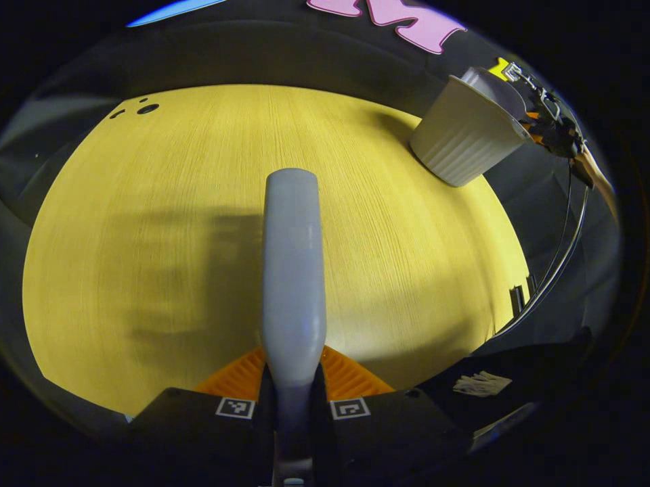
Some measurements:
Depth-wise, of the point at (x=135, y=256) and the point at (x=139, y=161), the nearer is the point at (x=135, y=256).
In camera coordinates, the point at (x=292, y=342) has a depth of 91 mm.
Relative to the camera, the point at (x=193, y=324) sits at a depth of 143 mm.
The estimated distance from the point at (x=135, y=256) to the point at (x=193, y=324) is 94 mm.
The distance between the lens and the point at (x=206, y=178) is 207 mm.
